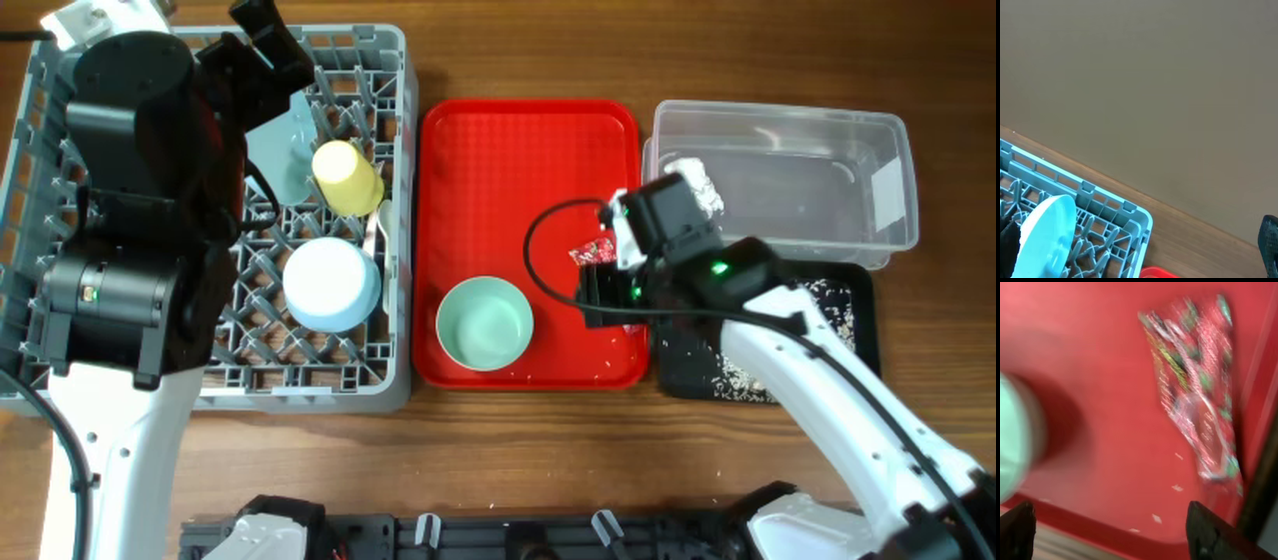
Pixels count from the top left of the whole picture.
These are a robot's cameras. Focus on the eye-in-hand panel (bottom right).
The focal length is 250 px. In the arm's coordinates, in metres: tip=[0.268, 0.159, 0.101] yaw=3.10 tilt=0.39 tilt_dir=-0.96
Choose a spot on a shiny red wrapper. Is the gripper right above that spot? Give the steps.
Shiny red wrapper: pixel (1197, 398)
Going straight down, the gripper lands at: (1144, 449)
Offset right in the picture ≈ 0.037 m
Offset up in the picture ≈ 0.040 m
Picture right, in the arm's axes = (cos(yaw), sin(yaw)) = (cos(3.10), sin(3.10)) = (-0.999, 0.042)
Picture up, in the arm's axes = (-sin(yaw), cos(yaw)) = (-0.042, -0.999)
Move = offset right * picture right + offset up * picture up = 0.037 * (-0.999, 0.042) + 0.040 * (-0.042, -0.999) = (-0.039, -0.038) m
New position = tip + move = (0.268, 0.159) + (-0.039, -0.038) = (0.229, 0.121) m
Distance to move = sqrt((-0.039)^2 + (-0.038)^2) = 0.054 m
Lined up (within 0.02 m)? 0.054 >= 0.02, so no
